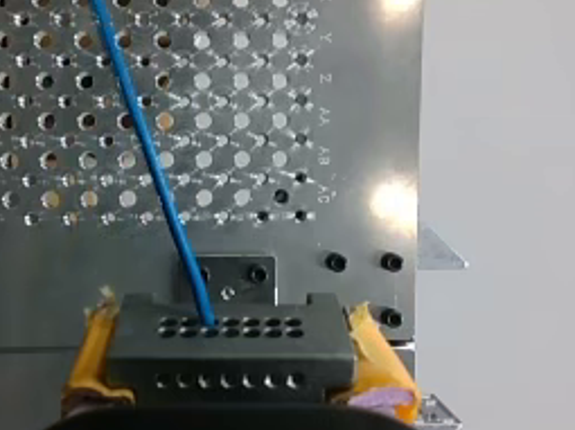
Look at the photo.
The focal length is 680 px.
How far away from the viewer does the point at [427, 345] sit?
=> 0.400 meters
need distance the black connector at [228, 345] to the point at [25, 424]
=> 0.286 meters
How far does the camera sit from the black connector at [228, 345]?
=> 0.110 meters
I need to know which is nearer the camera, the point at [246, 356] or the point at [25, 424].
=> The point at [246, 356]
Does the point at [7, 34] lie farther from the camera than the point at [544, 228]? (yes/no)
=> No
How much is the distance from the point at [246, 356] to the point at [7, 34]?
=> 0.286 meters
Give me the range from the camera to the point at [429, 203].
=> 0.387 meters
